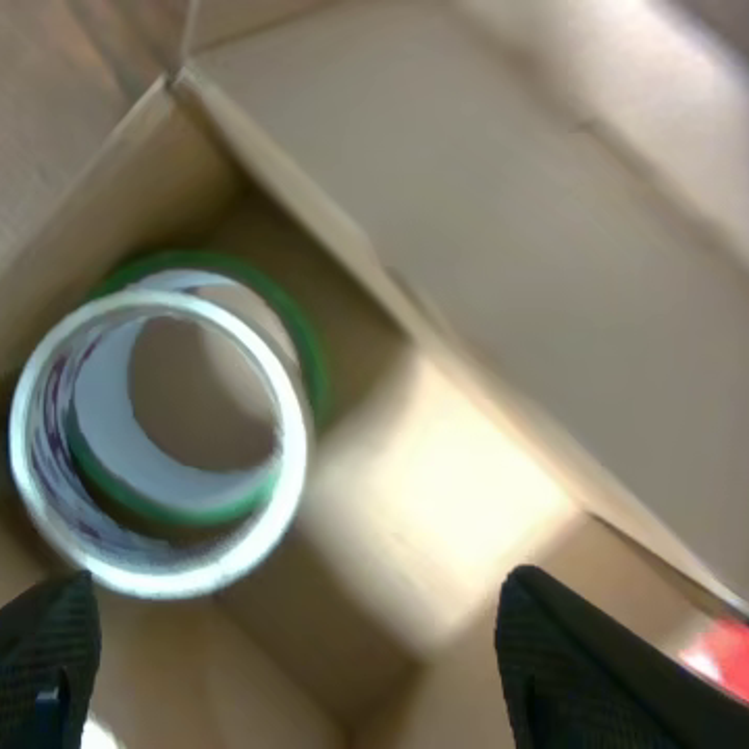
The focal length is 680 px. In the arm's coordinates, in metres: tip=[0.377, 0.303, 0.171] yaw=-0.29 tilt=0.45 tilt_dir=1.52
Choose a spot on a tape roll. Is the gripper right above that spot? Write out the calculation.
Tape roll: at (150, 569)
Spot straight below the gripper: (346, 462)
Offset right in the picture ≈ -0.055 m
Offset up in the picture ≈ -0.024 m
Picture right, in the arm's axes = (cos(yaw), sin(yaw)) = (cos(-0.29), sin(-0.29)) = (0.958, -0.286)
Picture up, in the arm's axes = (-sin(yaw), cos(yaw)) = (0.286, 0.958)
Move = offset right · picture right + offset up · picture up = -0.055 · (0.958, -0.286) + (-0.024) · (0.286, 0.958) = (-0.060, -0.007) m
Target = tip + move = (0.377, 0.303) + (-0.060, -0.007) = (0.317, 0.296) m
Distance to move = √((-0.060)² + (-0.007)²) = 0.060 m
Lined up (within 0.02 m)? 0.060 ≥ 0.02, so no
